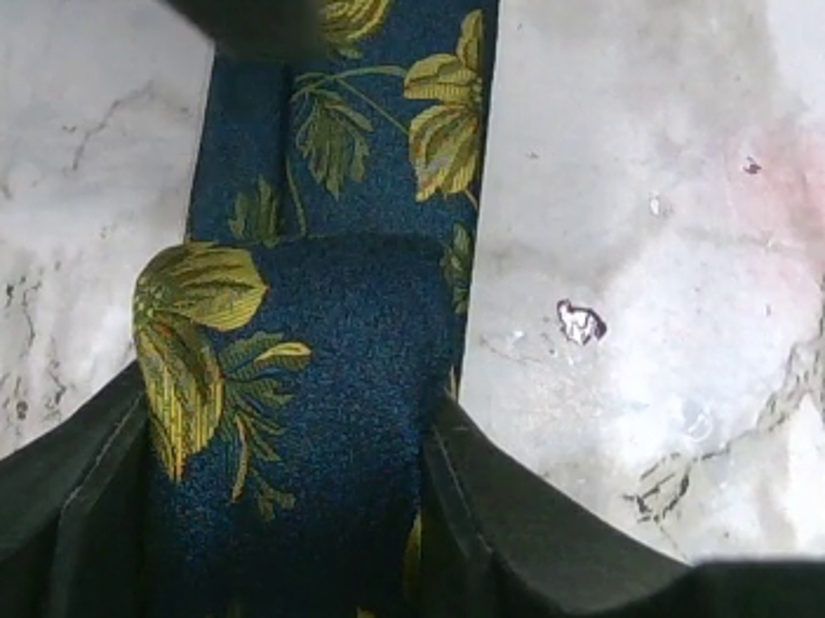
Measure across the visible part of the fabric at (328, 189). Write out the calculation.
Real size ≈ 5.1 cm
Endpoints: (197, 174), (474, 206)
Apparent size = √((474 - 197)² + (206 - 174)²) = 279 px
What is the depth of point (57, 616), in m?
0.078
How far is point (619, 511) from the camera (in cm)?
16.4
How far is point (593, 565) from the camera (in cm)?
7.2
